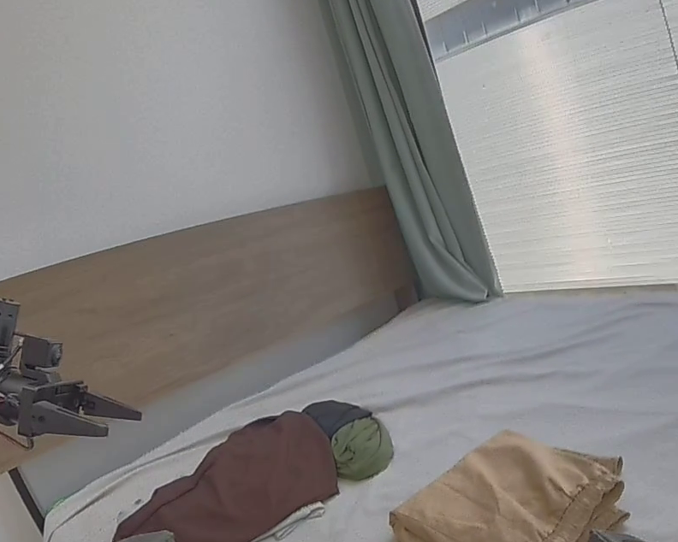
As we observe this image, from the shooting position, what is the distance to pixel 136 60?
1.18 metres

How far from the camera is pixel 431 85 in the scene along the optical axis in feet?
4.80

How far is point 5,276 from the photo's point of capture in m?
0.90

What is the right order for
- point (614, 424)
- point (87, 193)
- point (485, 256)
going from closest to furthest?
1. point (614, 424)
2. point (87, 193)
3. point (485, 256)

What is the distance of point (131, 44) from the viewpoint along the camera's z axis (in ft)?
3.83

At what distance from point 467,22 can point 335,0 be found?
1.651 feet

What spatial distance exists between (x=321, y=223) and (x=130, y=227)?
620 mm

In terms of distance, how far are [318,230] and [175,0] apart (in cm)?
88.3

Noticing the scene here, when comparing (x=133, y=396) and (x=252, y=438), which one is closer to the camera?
(x=252, y=438)

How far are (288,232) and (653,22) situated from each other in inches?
51.07

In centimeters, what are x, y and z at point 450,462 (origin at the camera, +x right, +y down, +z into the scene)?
(17.6, 30.2, 64.9)

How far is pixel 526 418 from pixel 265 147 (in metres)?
1.14

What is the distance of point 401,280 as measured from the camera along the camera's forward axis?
171.0cm

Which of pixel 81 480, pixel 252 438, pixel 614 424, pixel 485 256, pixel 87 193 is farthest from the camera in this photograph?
pixel 485 256

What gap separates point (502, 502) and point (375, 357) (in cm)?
78.4

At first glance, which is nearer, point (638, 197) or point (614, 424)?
point (614, 424)

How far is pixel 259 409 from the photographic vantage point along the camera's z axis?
105.9 cm

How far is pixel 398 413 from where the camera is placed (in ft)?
2.81

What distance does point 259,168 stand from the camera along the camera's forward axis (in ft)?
4.62

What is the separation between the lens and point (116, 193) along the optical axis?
3.635 ft

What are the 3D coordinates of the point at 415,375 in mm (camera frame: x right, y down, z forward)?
(180, 247, 1017)

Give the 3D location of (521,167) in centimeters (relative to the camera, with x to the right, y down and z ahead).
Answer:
(61.3, -35.9, 142.1)

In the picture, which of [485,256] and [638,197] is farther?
[485,256]
